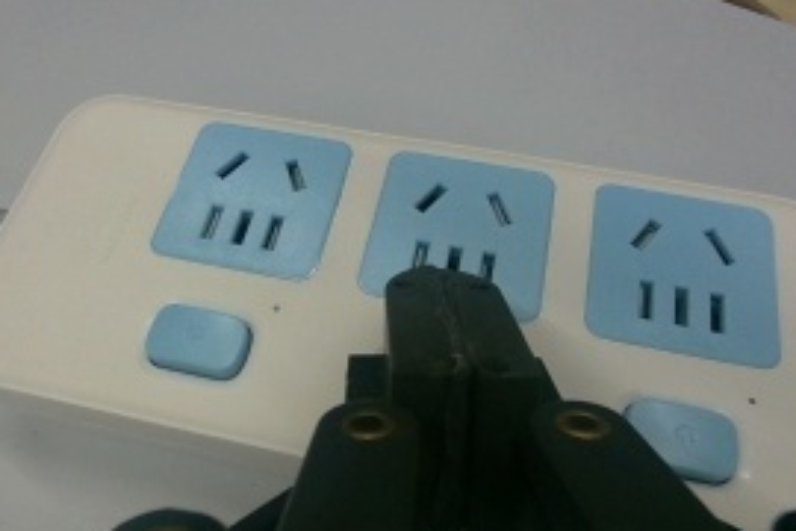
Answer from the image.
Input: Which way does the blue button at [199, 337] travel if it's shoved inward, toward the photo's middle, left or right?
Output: right
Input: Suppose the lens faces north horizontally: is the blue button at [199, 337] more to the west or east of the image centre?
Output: west
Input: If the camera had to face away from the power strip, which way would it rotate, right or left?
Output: right
